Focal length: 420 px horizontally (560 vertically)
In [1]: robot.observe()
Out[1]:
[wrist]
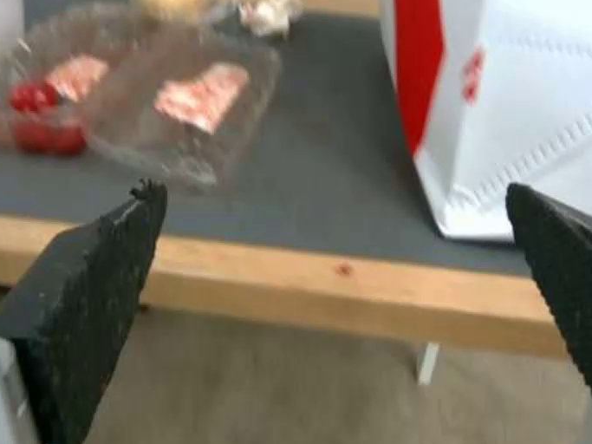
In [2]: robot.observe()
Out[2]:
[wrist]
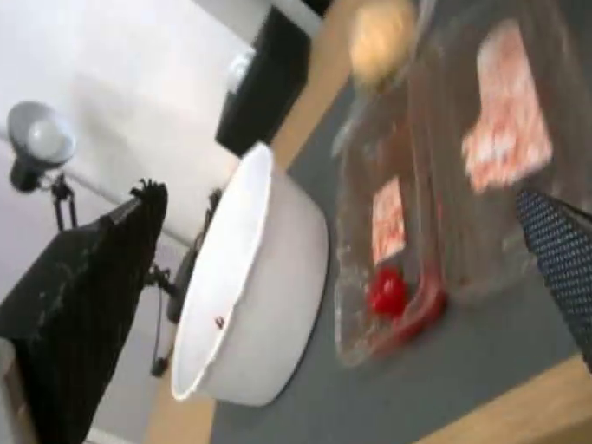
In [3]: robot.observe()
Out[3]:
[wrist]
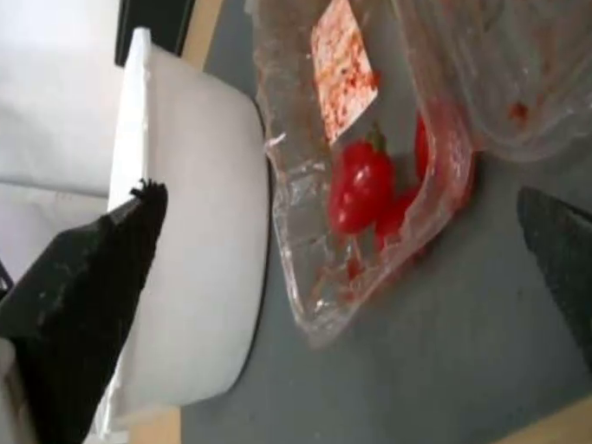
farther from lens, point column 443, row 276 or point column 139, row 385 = point column 139, row 385
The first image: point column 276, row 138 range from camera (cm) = 35.0
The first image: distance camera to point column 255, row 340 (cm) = 120.2
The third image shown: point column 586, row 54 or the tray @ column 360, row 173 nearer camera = point column 586, row 54
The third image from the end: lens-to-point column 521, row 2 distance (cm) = 21.5
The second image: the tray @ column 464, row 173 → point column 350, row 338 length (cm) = 13.0
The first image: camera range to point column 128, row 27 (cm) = 45.5
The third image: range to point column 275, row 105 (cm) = 21.5
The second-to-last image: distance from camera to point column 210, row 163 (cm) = 105.9
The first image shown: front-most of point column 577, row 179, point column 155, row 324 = point column 577, row 179
